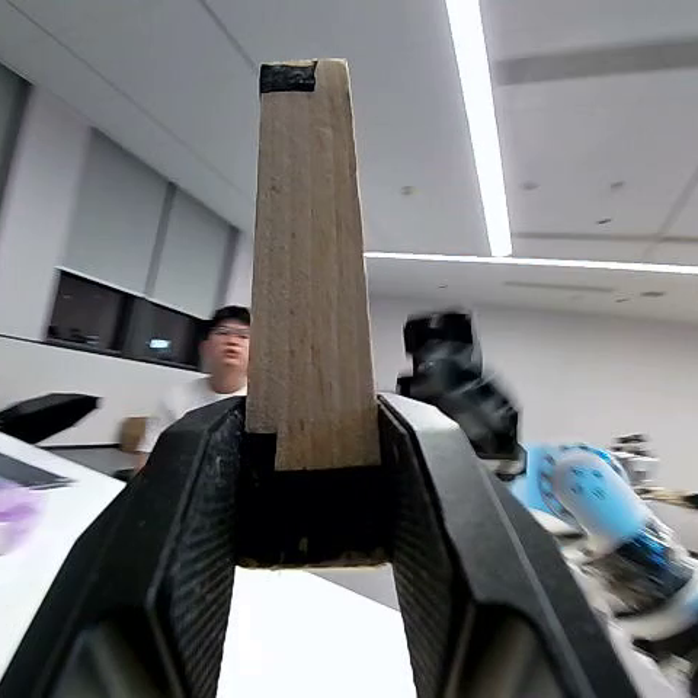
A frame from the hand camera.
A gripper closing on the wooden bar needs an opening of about 0.026 m.
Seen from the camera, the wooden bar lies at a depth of 0.090 m.
